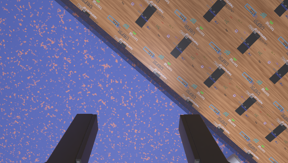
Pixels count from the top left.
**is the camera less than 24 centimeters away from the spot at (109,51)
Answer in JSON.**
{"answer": true}

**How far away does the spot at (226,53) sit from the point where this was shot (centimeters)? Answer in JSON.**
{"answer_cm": 86}

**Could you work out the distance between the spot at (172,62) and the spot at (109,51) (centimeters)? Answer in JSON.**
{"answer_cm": 77}

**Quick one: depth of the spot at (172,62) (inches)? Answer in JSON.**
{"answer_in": 35}

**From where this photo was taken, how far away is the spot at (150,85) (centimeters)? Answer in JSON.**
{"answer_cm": 13}

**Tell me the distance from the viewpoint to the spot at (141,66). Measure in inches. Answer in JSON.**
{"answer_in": 5}

